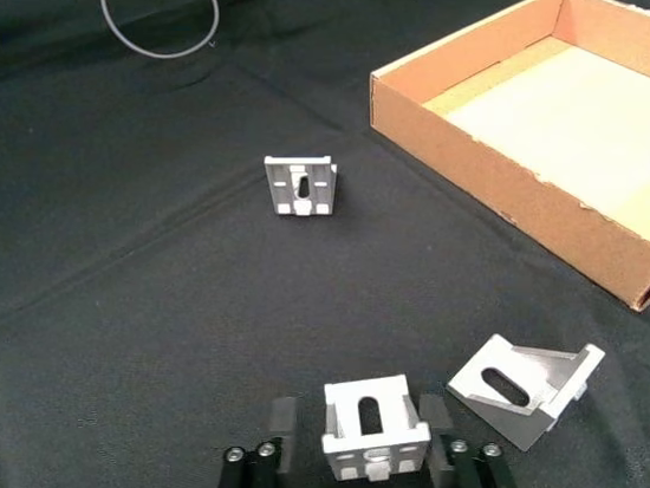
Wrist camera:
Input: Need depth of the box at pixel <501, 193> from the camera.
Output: 259 millimetres.
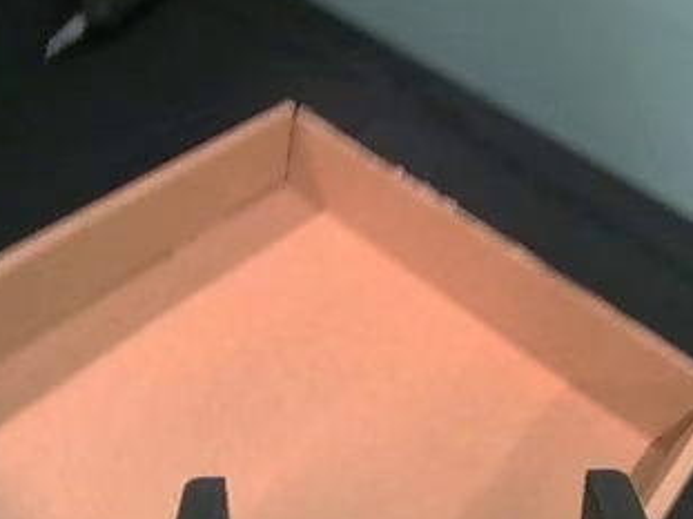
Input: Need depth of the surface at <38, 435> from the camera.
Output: 281 millimetres.
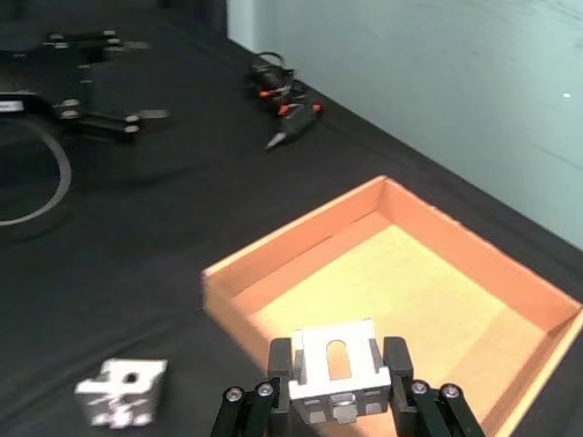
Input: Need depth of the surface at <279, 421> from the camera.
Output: 136 millimetres.
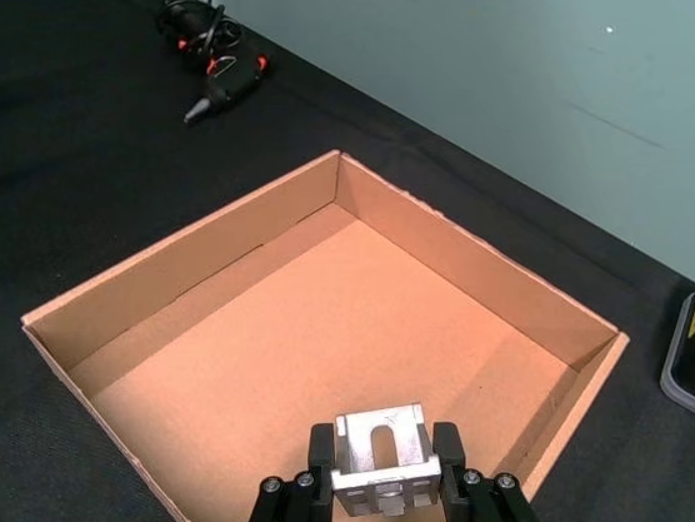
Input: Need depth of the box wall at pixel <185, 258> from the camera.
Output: 260 millimetres.
